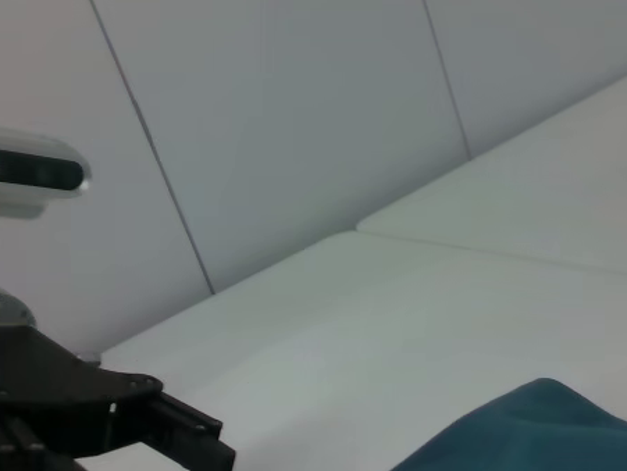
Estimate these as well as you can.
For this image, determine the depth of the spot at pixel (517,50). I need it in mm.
About 1105 mm
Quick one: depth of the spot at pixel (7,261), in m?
About 0.866 m
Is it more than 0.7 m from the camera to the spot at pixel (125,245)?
Yes
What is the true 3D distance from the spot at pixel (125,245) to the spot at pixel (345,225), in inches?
About 10.7 in
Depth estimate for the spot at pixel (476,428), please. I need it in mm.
About 496 mm
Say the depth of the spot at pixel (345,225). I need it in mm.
About 1035 mm
